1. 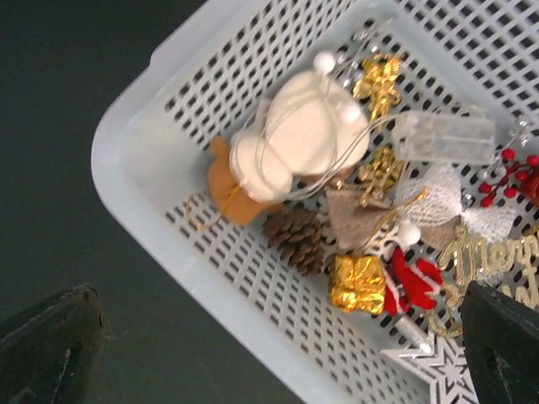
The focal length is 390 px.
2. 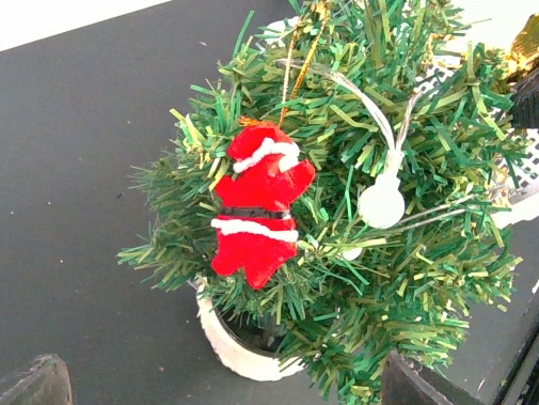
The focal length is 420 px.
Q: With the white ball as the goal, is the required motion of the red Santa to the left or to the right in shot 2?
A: right
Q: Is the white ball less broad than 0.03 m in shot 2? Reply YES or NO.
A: YES
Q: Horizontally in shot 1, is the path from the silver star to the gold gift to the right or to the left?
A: left
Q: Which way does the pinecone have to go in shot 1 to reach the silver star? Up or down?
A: down
